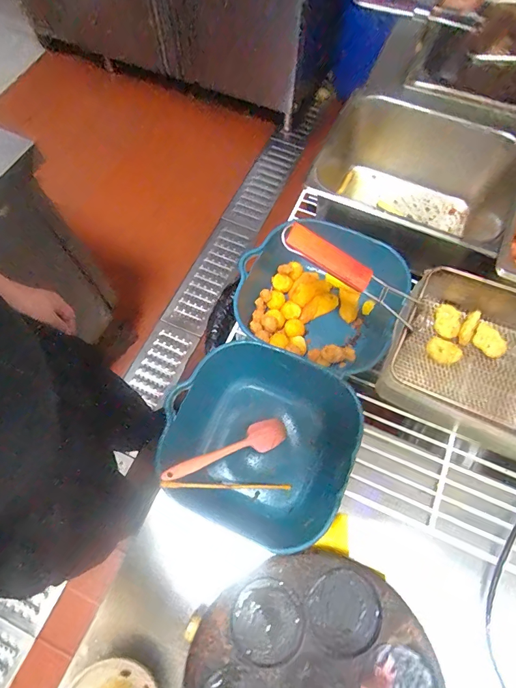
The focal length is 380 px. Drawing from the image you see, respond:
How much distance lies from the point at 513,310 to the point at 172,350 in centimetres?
121.3

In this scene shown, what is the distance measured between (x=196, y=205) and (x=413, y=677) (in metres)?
1.23

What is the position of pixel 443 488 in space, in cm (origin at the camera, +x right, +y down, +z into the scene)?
(28.1, 22.0, 57.2)

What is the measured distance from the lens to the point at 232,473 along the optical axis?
590 millimetres

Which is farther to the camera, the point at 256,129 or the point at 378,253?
the point at 256,129

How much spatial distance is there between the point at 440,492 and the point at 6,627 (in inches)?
55.17

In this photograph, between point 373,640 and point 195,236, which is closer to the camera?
point 373,640

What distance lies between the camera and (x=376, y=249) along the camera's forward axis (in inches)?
25.42

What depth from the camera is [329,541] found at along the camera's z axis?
1.739ft

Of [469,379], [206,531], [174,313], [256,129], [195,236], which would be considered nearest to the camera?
[469,379]

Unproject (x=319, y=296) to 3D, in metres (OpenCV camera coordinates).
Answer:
(0.111, -0.085, 0.679)

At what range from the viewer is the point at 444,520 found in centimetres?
55.8

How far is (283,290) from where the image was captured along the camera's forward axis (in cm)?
71.1

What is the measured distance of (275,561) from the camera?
1.621 ft

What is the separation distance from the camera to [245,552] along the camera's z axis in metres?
0.83

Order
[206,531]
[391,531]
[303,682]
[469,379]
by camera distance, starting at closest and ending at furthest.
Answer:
[303,682], [391,531], [469,379], [206,531]

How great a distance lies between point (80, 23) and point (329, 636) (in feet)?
3.56

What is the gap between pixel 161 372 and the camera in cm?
151.5

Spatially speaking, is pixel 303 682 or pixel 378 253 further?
pixel 378 253

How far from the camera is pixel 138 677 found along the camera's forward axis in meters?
0.48

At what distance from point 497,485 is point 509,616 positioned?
0.545ft

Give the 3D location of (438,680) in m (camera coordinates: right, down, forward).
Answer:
(0.212, 0.395, 0.443)

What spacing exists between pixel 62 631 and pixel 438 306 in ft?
4.72
